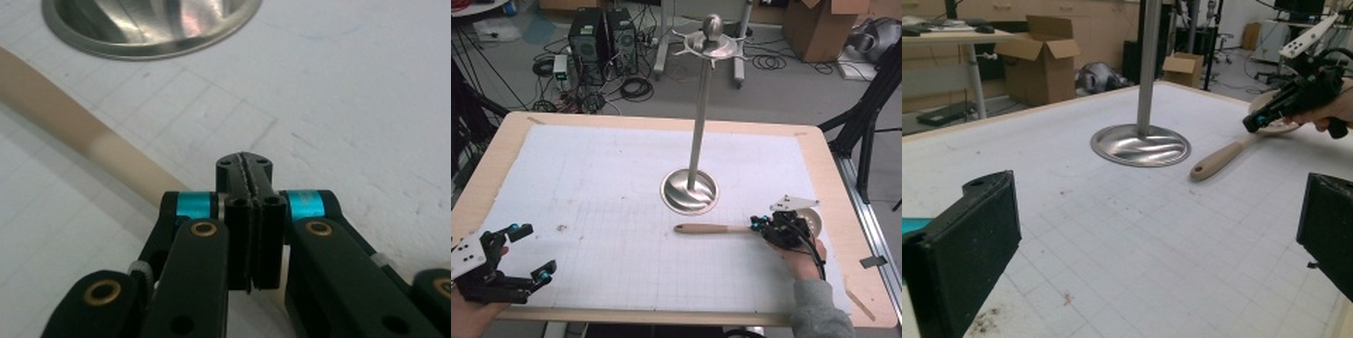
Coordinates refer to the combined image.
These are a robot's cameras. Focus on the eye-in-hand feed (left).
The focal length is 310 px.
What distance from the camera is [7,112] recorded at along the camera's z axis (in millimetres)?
149

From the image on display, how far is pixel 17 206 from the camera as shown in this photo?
0.407ft

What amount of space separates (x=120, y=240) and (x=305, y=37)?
0.487 ft

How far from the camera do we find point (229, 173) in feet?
0.280

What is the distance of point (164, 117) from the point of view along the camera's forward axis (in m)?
0.148

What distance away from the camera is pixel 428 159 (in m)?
0.138

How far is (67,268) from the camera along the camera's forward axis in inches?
4.41

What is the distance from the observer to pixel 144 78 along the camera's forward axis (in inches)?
6.36

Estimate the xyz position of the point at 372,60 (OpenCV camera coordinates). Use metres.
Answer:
(0.080, -0.059, 0.170)

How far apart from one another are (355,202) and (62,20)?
19.3cm

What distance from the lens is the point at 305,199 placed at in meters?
0.077

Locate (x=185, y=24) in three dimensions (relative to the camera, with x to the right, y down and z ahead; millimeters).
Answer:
(-23, -84, 176)

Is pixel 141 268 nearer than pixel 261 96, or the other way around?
pixel 141 268

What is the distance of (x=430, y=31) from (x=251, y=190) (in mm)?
173

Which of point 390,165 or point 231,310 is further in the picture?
point 390,165

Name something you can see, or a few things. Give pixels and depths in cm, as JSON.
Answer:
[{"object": "handle", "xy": [46, 106], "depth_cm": 14.2}]

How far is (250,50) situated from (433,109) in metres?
0.097

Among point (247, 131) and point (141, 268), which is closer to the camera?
point (141, 268)
